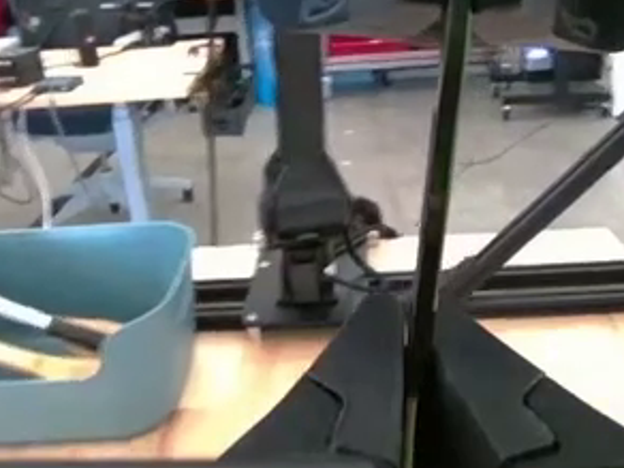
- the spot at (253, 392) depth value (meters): 0.63
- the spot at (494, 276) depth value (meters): 0.73
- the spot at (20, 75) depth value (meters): 2.09
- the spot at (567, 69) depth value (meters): 4.16
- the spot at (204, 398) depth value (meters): 0.63
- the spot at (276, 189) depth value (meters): 0.63
